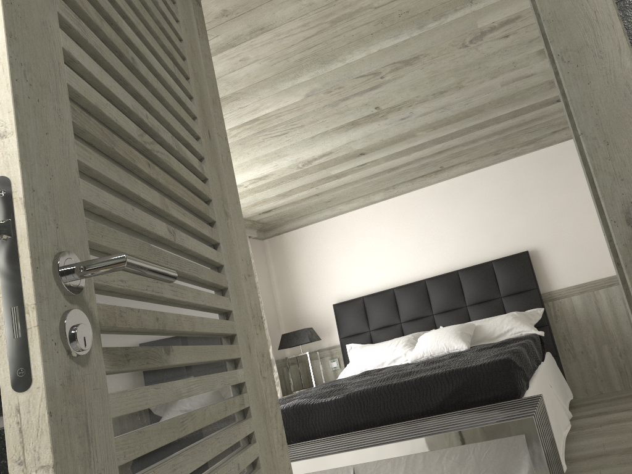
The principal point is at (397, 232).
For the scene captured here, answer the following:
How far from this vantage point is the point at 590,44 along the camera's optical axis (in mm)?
1196

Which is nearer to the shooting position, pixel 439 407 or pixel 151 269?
pixel 151 269

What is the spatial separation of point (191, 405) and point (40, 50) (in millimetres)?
707

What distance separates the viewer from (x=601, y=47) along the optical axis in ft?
3.89

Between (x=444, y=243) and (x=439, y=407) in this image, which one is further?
(x=444, y=243)

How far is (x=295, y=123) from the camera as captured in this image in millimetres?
4112

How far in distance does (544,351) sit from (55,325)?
15.4ft

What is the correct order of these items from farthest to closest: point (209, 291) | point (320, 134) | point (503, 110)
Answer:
point (503, 110)
point (320, 134)
point (209, 291)

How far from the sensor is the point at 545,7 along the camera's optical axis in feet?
4.10

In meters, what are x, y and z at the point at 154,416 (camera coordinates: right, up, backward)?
(-0.42, -0.32, -0.94)

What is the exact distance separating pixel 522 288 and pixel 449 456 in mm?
2985

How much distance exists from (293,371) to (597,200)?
238 inches

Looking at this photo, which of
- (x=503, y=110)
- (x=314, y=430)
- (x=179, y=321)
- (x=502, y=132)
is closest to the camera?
(x=179, y=321)

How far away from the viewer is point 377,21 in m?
3.07

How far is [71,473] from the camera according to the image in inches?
25.4

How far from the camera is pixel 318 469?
2730 millimetres

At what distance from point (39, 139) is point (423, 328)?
5.55 metres

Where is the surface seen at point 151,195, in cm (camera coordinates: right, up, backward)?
(-50, 8, -111)

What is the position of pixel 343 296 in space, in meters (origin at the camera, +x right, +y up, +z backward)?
(-0.66, -0.78, -6.63)

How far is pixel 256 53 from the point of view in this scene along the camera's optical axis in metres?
3.09

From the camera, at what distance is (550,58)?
4.27 ft

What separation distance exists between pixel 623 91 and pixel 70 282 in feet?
3.56

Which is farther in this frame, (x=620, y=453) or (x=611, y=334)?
(x=611, y=334)
